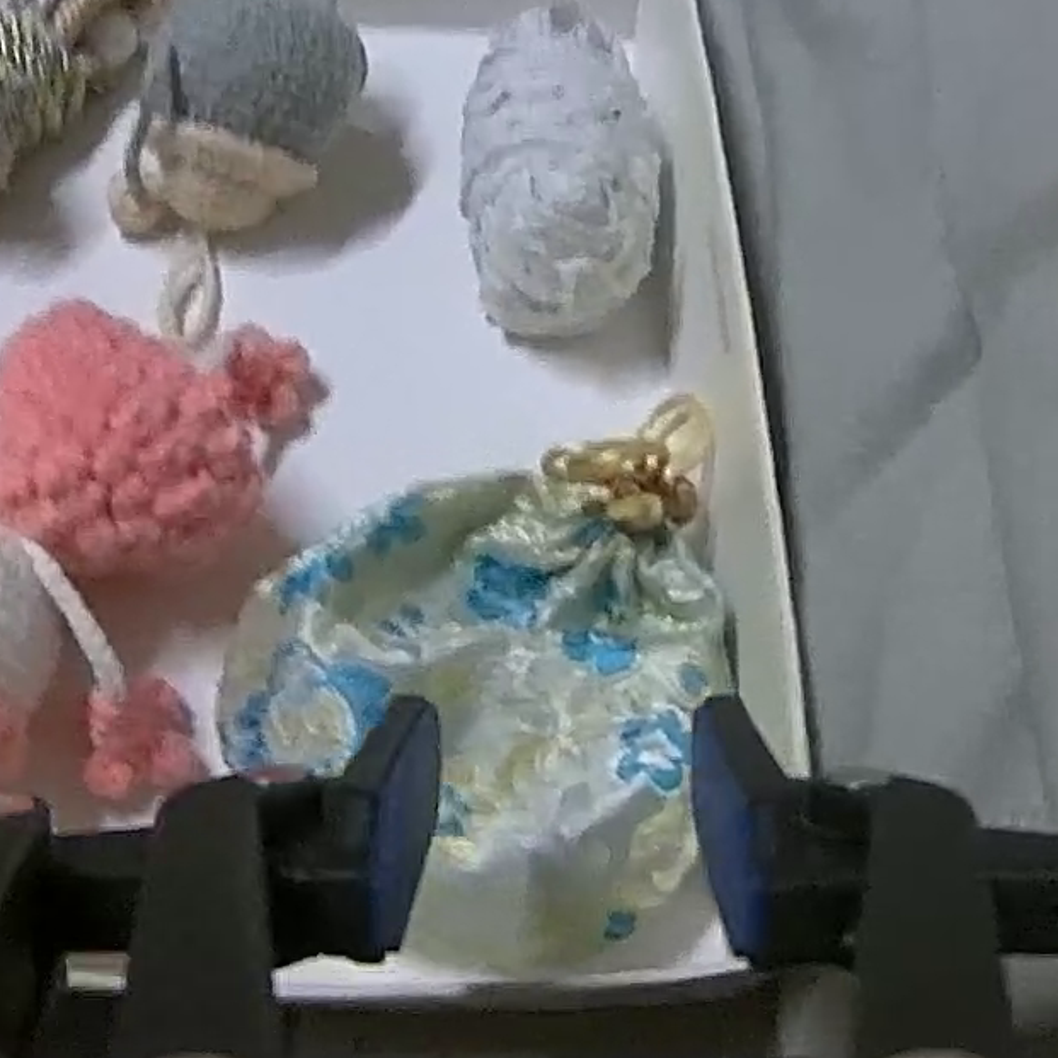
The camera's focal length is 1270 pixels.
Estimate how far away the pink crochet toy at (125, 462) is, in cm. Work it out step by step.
Actual size ≈ 4.6 cm
Opposite edges: (81, 582), (169, 346)
Size in the image = sqrt((169 - 81)^2 + (582 - 346)^2) = 252 px
Depth = focal length * actual size / size in the image = 1270 * 4.6 / 252 = 23.2 cm
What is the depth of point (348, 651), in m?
0.211
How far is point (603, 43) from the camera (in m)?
0.291
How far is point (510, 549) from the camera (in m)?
0.232
